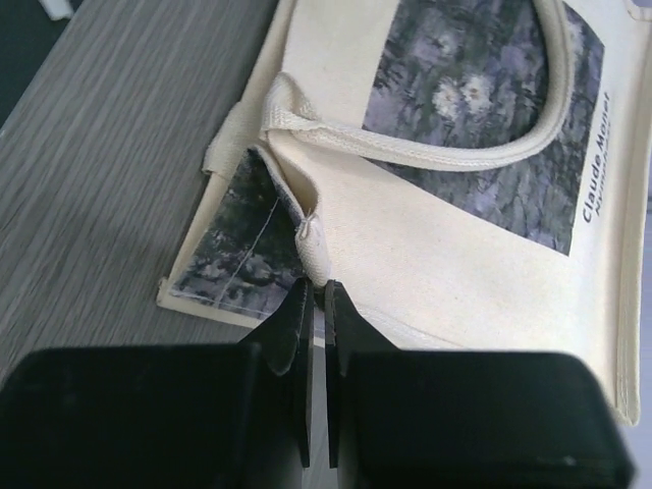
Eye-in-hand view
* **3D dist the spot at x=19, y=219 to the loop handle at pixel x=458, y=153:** 0.191 meters.
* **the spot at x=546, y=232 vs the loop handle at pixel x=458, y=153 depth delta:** 0.040 meters.
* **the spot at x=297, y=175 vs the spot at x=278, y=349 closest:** The spot at x=278, y=349.
